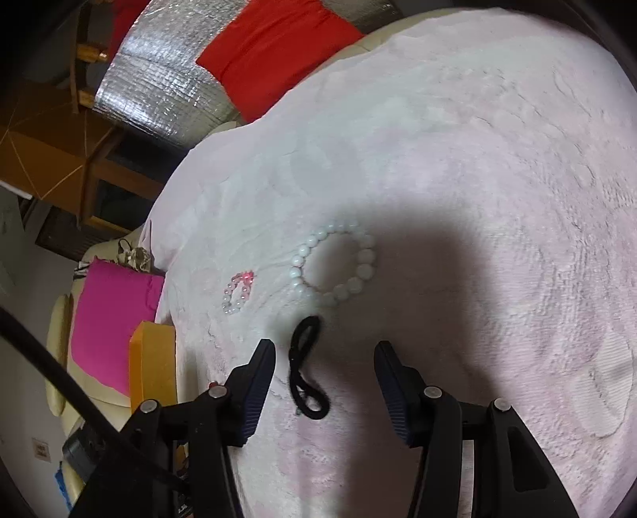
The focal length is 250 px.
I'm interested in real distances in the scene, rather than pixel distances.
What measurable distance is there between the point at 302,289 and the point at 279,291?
26 millimetres

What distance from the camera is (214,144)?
465 mm

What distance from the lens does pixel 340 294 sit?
152 mm

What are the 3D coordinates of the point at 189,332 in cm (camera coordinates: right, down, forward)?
(-19.4, 7.7, 31.6)

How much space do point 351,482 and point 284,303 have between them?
13.6cm

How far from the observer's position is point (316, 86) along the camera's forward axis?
28.6cm

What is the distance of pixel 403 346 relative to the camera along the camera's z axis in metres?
0.118

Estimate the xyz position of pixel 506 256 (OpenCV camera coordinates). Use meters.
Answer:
(0.091, -0.012, 0.095)

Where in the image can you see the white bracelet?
(339,267)

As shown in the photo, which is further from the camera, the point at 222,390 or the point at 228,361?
the point at 228,361

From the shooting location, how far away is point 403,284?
5.01 inches

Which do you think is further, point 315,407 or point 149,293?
point 149,293

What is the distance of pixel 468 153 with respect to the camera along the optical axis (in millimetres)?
119

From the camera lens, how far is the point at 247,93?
49.8 centimetres

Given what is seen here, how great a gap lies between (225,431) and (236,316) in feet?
0.568

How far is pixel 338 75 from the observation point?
251 millimetres

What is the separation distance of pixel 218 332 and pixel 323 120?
26.3 cm

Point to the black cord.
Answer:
(294, 356)

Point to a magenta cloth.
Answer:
[111,318]

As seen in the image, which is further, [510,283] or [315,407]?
[315,407]
